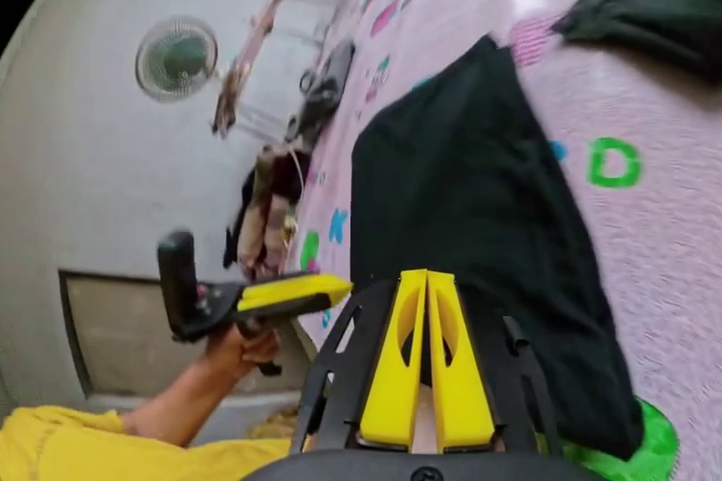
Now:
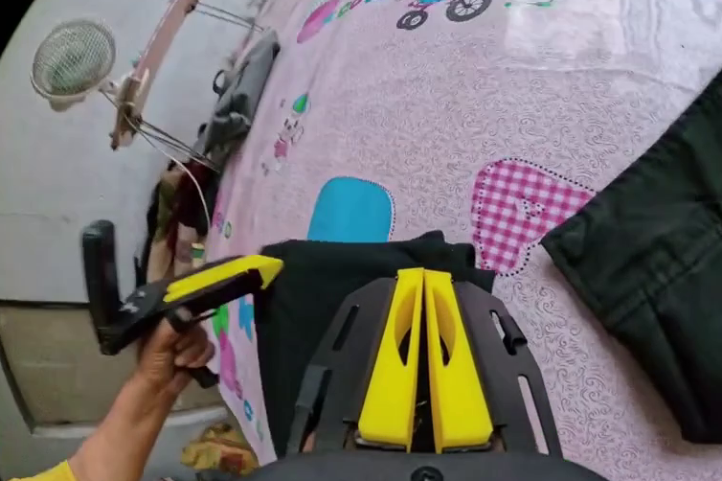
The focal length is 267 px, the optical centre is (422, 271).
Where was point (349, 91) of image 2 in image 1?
[420, 41]
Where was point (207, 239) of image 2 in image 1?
[298, 206]
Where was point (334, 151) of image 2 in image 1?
[414, 73]
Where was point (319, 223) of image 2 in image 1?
hidden
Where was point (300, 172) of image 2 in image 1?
[388, 99]
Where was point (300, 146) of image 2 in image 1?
[386, 86]
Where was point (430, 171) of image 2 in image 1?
hidden
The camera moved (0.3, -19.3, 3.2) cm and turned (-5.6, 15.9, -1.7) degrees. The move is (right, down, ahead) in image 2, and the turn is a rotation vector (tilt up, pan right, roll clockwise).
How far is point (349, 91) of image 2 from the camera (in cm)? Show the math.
Match in image 1: (420, 41)
Lens distortion: too large to triangulate
Depth ≈ 24.7 cm
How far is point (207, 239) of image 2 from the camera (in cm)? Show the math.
Match in image 1: (298, 206)
Lens distortion: too large to triangulate
Depth ≈ 53.6 cm
